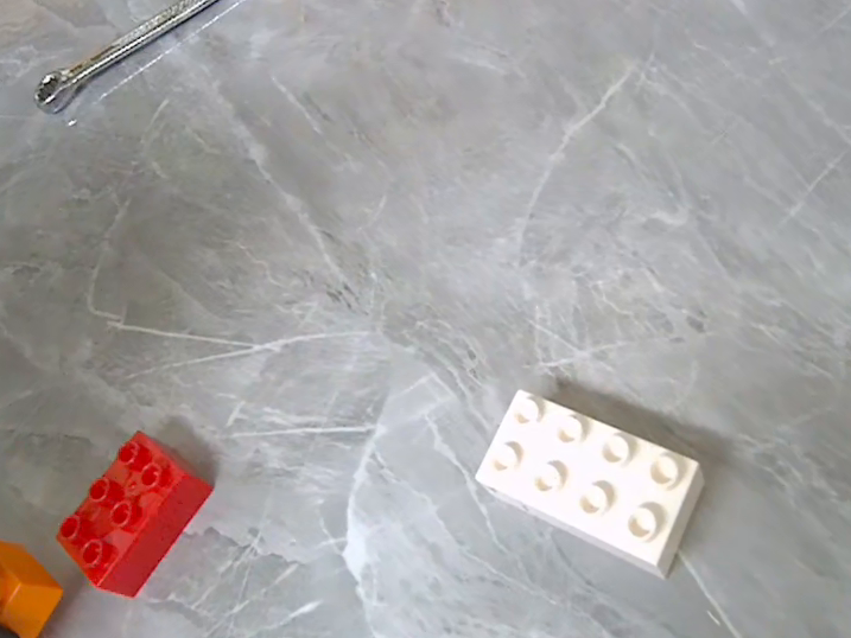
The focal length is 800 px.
Is there a white brick in view?
=> yes
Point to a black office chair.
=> I don't see a black office chair.
